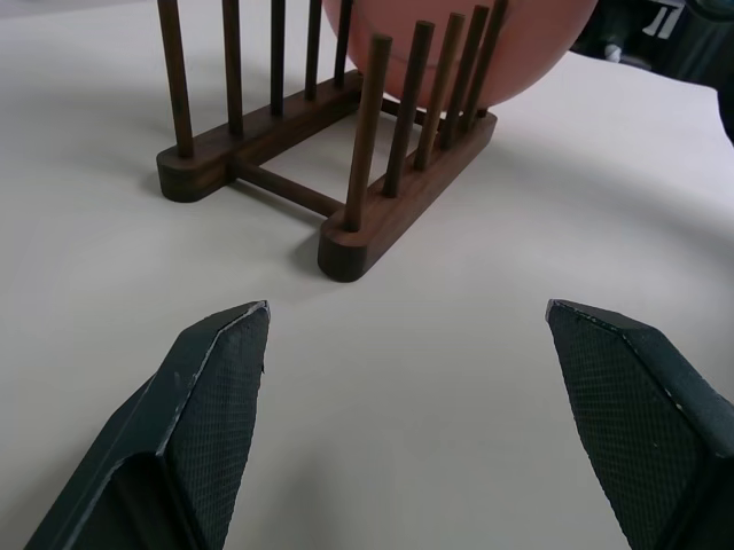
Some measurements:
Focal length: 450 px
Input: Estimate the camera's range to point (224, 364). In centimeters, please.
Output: Around 7.5 centimeters
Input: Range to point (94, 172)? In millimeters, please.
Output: Around 229 millimeters
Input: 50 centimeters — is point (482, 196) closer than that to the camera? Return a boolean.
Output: True
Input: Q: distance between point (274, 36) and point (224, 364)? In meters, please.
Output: Around 0.228 meters
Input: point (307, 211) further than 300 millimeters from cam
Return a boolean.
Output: False
